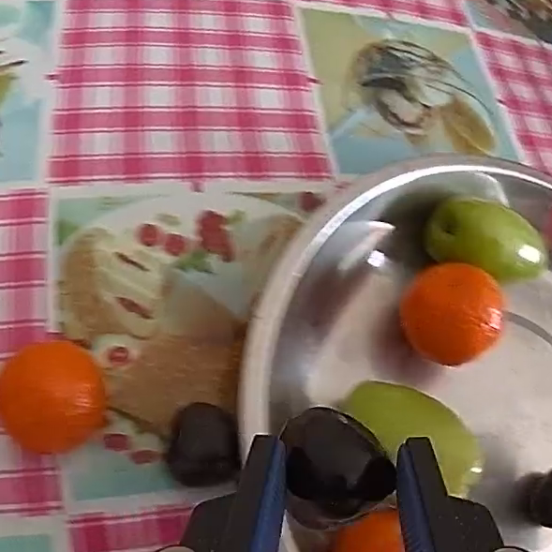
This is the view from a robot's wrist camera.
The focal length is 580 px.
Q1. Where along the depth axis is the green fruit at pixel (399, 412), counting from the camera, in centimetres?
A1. Approximately 19.1cm

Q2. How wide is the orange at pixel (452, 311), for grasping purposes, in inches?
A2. Approximately 1.6in

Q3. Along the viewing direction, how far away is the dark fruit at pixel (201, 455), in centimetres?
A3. Approximately 17.4cm

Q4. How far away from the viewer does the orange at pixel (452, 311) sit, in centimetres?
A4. Approximately 21.0cm

